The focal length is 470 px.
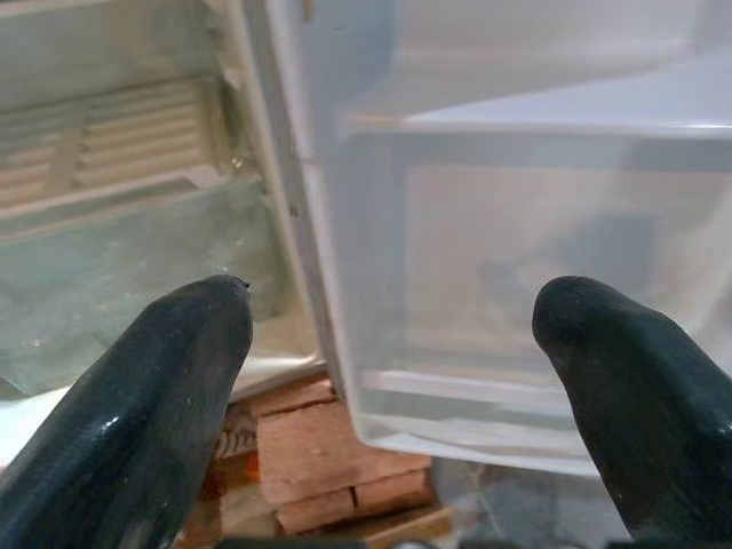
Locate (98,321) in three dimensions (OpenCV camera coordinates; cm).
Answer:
(-32.6, 5.8, 55.8)

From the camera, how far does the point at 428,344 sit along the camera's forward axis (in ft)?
1.390

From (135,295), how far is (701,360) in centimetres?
58.4

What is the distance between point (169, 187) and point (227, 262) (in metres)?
0.130

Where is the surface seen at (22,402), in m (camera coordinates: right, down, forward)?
(-0.432, 0.159, 0.576)

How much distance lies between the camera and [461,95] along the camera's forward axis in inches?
9.61

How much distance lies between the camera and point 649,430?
0.220 ft

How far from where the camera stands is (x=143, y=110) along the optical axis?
54.0 cm

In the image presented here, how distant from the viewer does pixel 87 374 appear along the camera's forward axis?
63 mm

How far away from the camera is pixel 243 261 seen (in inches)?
22.33

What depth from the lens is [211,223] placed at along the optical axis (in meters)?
0.510

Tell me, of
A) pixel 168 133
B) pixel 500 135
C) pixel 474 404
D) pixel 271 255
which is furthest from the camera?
pixel 271 255

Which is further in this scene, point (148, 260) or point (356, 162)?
point (148, 260)

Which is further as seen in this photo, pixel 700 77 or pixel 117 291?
pixel 117 291

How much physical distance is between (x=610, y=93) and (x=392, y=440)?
35.3 cm

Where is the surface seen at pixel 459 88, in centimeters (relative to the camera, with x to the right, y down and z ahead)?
(4.9, -10.0, 24.9)

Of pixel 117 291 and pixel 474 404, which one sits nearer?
pixel 474 404

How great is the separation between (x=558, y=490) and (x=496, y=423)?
39.2 centimetres

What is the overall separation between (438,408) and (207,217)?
31.1 centimetres

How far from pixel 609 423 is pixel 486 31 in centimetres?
23.5

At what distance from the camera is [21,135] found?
1.707 ft

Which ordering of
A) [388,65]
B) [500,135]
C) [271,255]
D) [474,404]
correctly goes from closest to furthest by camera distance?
1. [500,135]
2. [388,65]
3. [474,404]
4. [271,255]

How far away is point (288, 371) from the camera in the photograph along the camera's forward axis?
1.959ft
